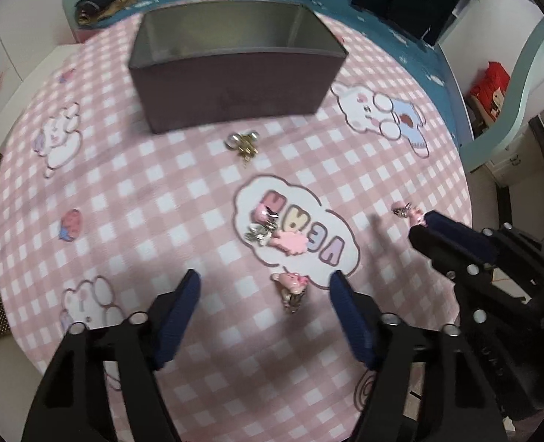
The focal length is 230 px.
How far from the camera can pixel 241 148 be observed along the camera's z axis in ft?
0.517

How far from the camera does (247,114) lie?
6.14 inches

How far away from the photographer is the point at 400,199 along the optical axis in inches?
6.99

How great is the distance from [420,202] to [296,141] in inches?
5.12

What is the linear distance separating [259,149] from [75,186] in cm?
14.8

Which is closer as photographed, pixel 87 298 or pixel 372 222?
pixel 87 298

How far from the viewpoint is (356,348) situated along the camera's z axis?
7.3cm

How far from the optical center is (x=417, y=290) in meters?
0.160

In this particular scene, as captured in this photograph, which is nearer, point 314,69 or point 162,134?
point 314,69

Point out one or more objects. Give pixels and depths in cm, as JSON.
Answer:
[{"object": "tin", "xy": [238, 67], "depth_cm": 11.0}, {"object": "gold trinket", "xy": [243, 145], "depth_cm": 15.7}, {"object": "pink charm", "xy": [291, 285], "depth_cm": 13.4}]

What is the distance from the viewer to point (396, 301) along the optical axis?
0.507 feet

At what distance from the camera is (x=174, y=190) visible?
0.142 meters

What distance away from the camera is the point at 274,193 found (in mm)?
156

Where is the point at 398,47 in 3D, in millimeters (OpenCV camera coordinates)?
(665, -877, 786)

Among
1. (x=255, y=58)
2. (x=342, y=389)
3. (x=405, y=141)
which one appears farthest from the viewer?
(x=405, y=141)

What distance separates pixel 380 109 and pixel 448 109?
0.909 meters

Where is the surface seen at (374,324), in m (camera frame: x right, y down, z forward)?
(0.039, 0.039, 0.074)

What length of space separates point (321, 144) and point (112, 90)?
202 millimetres
